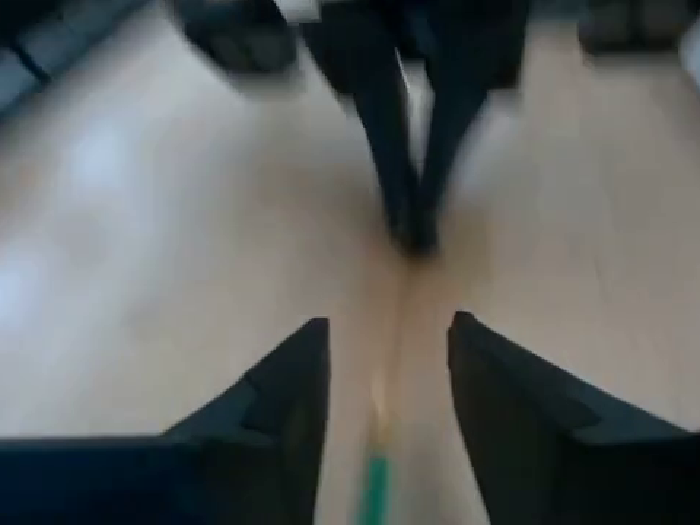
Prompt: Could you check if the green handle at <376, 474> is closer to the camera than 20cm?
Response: Yes.

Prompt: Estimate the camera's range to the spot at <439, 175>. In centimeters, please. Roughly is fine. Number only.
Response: 17

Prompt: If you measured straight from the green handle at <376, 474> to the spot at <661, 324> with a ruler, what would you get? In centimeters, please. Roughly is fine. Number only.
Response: 10

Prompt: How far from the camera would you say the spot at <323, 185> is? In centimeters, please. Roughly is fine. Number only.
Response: 21

